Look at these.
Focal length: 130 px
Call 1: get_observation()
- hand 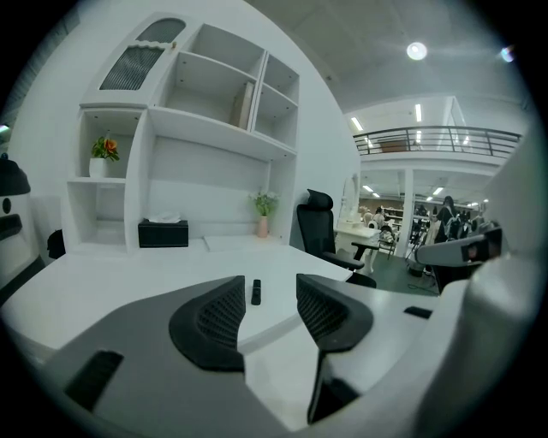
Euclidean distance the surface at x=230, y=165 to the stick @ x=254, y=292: 25.9 in
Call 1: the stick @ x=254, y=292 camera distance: 10.1 in
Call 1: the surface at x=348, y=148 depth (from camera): 65.2 in
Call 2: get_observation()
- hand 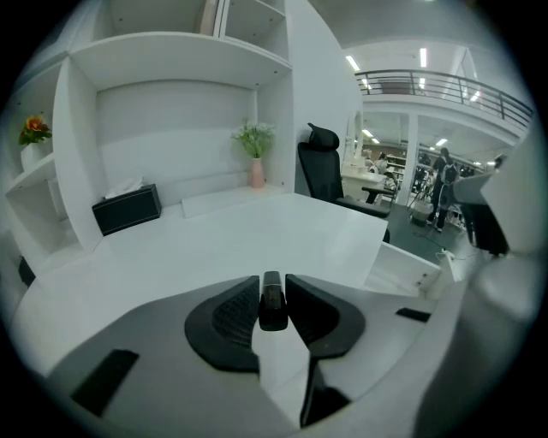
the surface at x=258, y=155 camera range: 20.3 in
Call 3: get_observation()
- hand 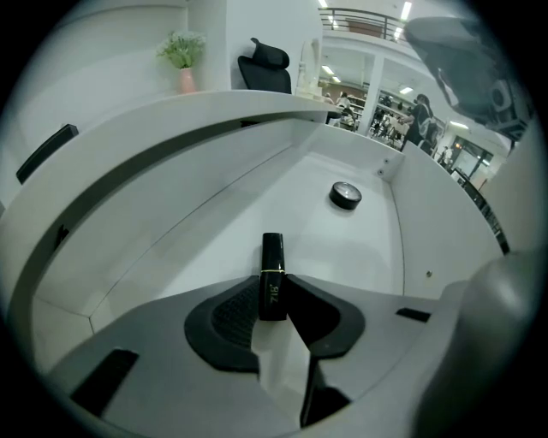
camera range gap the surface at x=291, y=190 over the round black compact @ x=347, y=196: 1.2 in
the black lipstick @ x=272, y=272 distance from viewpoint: 4.2 in
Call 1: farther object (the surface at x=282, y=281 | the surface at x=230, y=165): the surface at x=230, y=165
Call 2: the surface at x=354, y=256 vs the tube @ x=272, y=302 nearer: the tube @ x=272, y=302
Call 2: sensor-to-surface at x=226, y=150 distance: 20.5 in
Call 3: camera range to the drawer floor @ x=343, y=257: 5.1 in
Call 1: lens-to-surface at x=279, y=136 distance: 29.5 in
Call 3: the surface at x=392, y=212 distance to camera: 7.1 in
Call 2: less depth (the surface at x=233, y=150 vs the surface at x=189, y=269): the surface at x=189, y=269
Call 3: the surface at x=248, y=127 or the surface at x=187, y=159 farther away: the surface at x=248, y=127
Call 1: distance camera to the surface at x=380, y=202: 159.3 in
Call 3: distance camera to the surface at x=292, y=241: 5.5 in
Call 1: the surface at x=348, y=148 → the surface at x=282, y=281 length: 82.9 in
